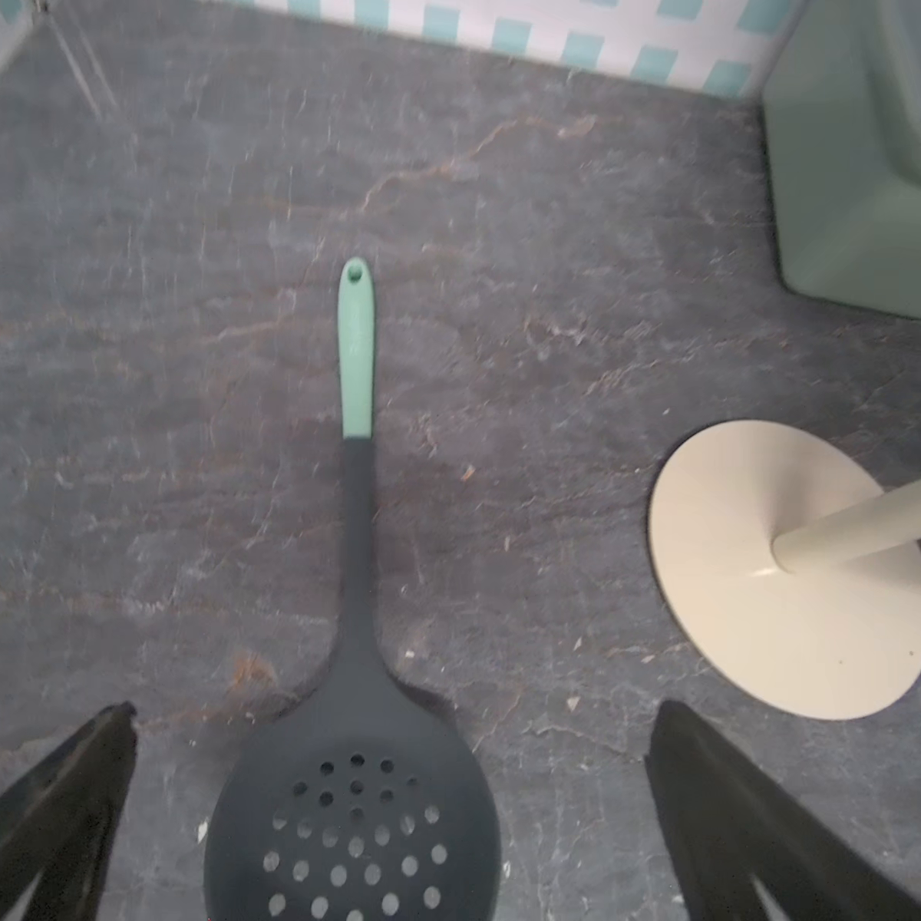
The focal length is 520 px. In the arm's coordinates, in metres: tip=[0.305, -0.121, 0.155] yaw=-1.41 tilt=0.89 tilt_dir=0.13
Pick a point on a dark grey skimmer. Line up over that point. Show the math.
Dark grey skimmer: at (358, 830)
Where the gripper would land: (374, 712)
Offset right in the image ≈ -0.006 m
Offset up in the image ≈ -0.039 m
Image right, in the arm's axes = (cos(yaw), sin(yaw)) = (cos(-1.41), sin(-1.41)) = (0.160, -0.987)
Image up, in the arm's axes = (-sin(yaw), cos(yaw)) = (0.987, 0.160)
Move = offset right · image right + offset up · image up = -0.006 · (0.160, -0.987) + (-0.039) · (0.987, 0.160) = (-0.039, 0.000) m
Goal = tip + move = (0.305, -0.121) + (-0.039, 0.000) = (0.266, -0.121) m
Distance to move = √((-0.039)² + 0.000²) = 0.039 m
Already lined up (within 0.02 m)? 0.039 ≥ 0.02, so no
